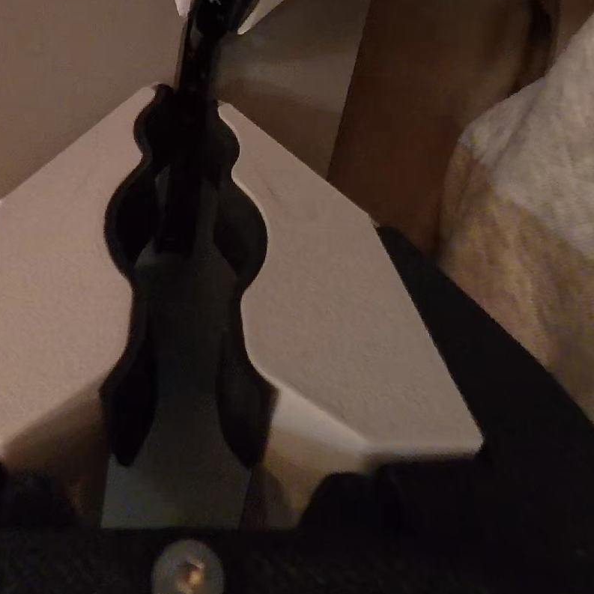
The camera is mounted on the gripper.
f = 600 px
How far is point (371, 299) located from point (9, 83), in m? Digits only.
0.101
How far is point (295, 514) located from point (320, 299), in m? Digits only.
0.086
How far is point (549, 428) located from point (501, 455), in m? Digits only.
0.007
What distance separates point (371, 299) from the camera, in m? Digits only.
0.087
